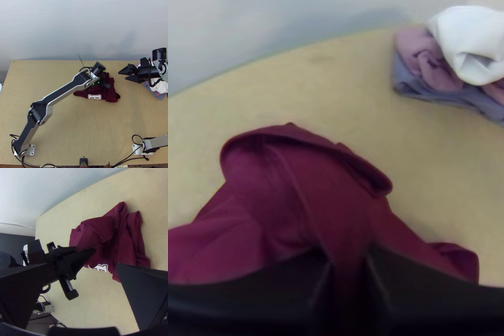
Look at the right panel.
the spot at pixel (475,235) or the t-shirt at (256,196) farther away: The spot at pixel (475,235)
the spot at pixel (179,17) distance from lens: 26.1 cm
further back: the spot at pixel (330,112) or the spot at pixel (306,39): The spot at pixel (306,39)
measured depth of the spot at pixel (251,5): 32.0 cm
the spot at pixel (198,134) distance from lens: 27.4 cm
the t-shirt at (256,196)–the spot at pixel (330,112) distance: 22.7 cm
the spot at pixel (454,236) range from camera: 24.8 cm
